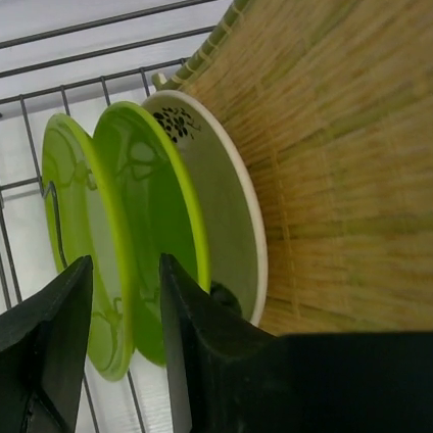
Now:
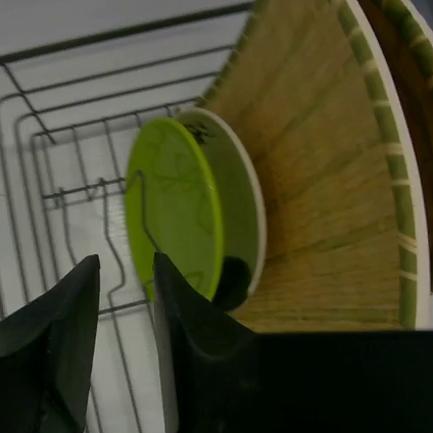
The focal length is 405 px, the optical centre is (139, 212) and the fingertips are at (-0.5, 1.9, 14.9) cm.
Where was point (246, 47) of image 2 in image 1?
[252, 6]
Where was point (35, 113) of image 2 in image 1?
out of view
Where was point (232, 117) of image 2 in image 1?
[226, 100]
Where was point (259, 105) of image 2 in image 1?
[267, 94]
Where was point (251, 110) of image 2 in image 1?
[254, 98]
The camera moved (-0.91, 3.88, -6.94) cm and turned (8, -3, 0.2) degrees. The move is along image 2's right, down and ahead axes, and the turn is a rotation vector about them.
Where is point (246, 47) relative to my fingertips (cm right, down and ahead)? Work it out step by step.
Same point in image 1: (252, 6)
Lens distortion: small
Without the rotation = (252, 6) rotated by (-8, 3, -0.2) degrees = (267, 70)
Parallax in y = 70 − 47 = 23 px
Pixels from centre = 70 − 212 = -142 px
Depth = (focal length × move down − pixels from centre × move ahead) ÷ parallax = (405 × 3.88 − (-142) × (-6.94)) ÷ 23 = (1571.4 − 985.48) ÷ 23 = 585.92 ÷ 23 = 25.5 cm
Right of the camera = (x − centre x) × depth ÷ focal length = (246 − 139) × 25.5 ÷ 405 = 6.7 cm
Down from the camera = (y − centre y) × depth ÷ focal length = (47 − 212) × 25.5 ÷ 405 = -10.4 cm
From the fingertips = (right, down, depth) − fingertips = (6.7, -10.4, 25.5) − (-0.5, 1.9, 14.9) = (7.2, -12.3, 10.6) cm
Would closing now pinch that exact spot? no
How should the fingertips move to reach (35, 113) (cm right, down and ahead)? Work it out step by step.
Same point in image 1: out of view, so can't triangulate
Depth by eye ≈ 35.8 cm
Right of the camera = (x − centre x) × depth ÷ focal length = (35 − 139) × 35.8 ÷ 405 = -9.2 cm
Down from the camera = (y − centre y) × depth ÷ focal length = (113 − 212) × 35.8 ÷ 405 = -8.8 cm
From the fingertips = (right, down, depth) − fingertips = (-9.2, -8.8, 35.8) − (-0.5, 1.9, 14.9) = (-8.7, -10.7, 20.9) cm
Would closing now pinch that exact spot? no
